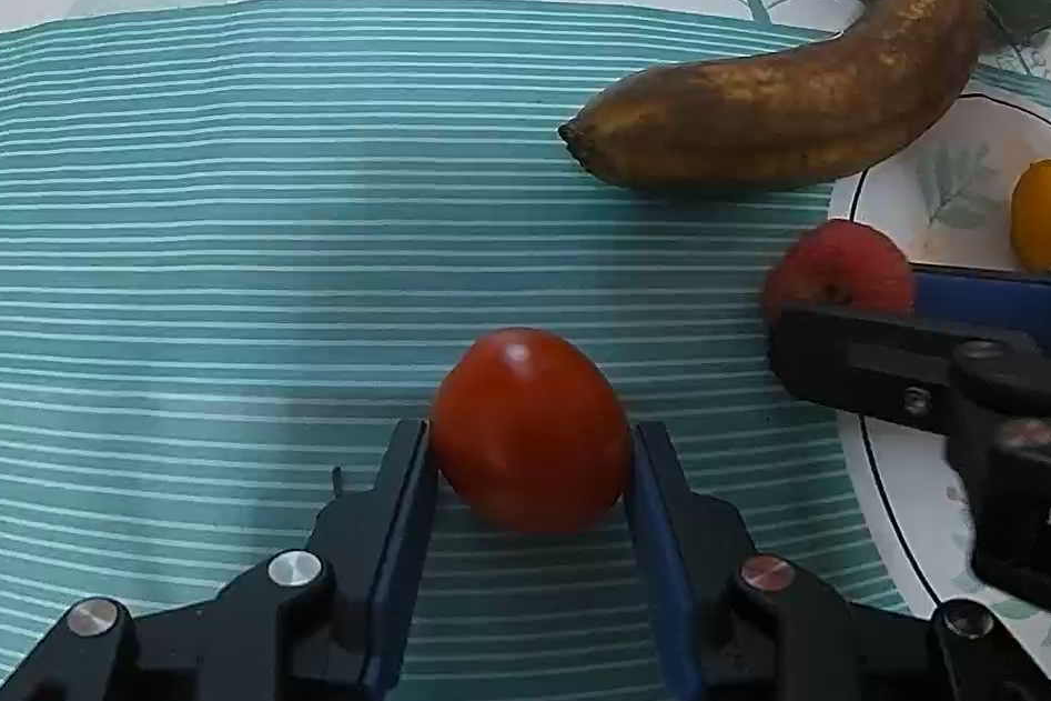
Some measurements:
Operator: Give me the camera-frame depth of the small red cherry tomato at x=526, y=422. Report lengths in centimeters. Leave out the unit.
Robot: 10.5
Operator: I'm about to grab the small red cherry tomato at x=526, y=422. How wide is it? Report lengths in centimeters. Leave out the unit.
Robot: 3.5
